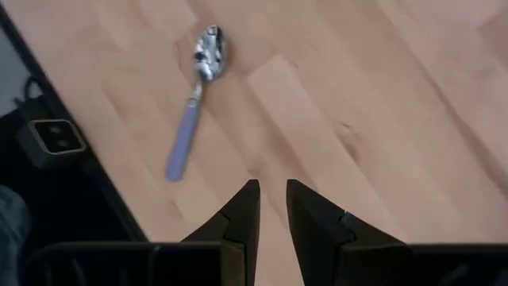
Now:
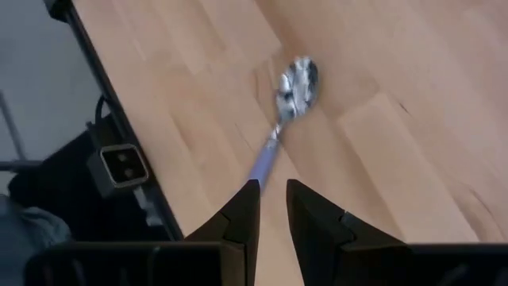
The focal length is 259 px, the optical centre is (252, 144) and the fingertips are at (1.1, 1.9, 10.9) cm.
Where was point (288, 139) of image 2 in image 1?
[207, 98]
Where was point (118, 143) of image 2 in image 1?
[50, 118]
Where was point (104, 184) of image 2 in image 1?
[36, 154]
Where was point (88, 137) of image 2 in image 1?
[16, 113]
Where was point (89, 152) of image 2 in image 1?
[18, 128]
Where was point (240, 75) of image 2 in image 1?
[163, 46]
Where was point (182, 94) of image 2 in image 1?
[112, 69]
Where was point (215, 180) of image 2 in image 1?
[149, 144]
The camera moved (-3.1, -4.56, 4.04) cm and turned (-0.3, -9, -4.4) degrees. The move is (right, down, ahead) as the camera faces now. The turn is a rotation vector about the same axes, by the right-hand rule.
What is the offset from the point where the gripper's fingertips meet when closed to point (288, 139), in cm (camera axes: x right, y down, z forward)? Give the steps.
Same point in image 1: (207, 98)
Lens distortion: small
Without the rotation = (207, 98) rotated by (0.3, 9, 4.4) degrees = (252, 96)
Disparity in y = 96 - 139 = -43 px
Pixels from centre = 96 - 144 = -48 px
Depth = (focal length * move down - pixels from centre * move ahead) / disparity = (259 * (-4.56) - (-48) * 4.04) / (-43) = (-1181.04 - (-193.92)) / (-43) = -987.12 / (-43) = 23.0 cm
Right of the camera = (x - centre x) * depth / focal length = (288 - 252) * 23.0 / 259 = 3.2 cm
Down from the camera = (y - centre y) * depth / focal length = (139 - 144) * 23.0 / 259 = -0.4 cm
Offset = (right, down, depth) - fingertips = (3.2, -0.4, 23.0) - (1.1, 1.9, 10.9) = (2.1, -2.3, 12.1) cm
Would closing now pinch that exact spot? no
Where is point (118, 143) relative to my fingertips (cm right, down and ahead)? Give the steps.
Same point in image 1: (50, 118)
Lens distortion: small
Without the rotation = (50, 118) rotated by (0.3, 9, 4.4) degrees = (111, 107)
Disparity in y = 107 - 143 = -36 px
Pixels from centre = 107 - 144 = -37 px
Depth = (focal length * move down - pixels from centre * move ahead) / disparity = (259 * (-4.56) - (-37) * 4.04) / (-36) = (-1181.04 - (-149.48)) / (-36) = -1031.56 / (-36) = 28.7 cm
Right of the camera = (x - centre x) * depth / focal length = (118 - 252) * 28.7 / 259 = -14.8 cm
Down from the camera = (y - centre y) * depth / focal length = (143 - 144) * 28.7 / 259 = -0.1 cm
Offset = (right, down, depth) - fingertips = (-14.8, -0.1, 28.7) - (1.1, 1.9, 10.9) = (-15.9, -2.0, 17.8) cm
Would closing now pinch that exact spot? no
